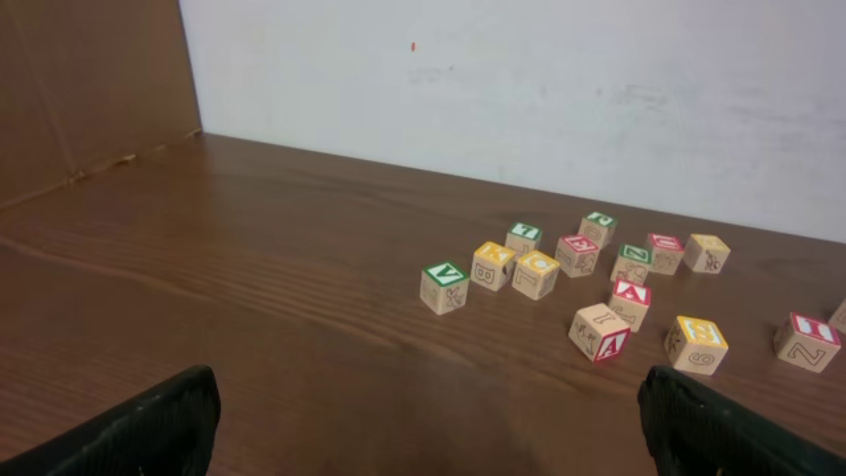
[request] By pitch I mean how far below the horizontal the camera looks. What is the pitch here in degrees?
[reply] 31°
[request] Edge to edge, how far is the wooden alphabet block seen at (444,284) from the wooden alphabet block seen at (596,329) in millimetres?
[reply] 87 millimetres
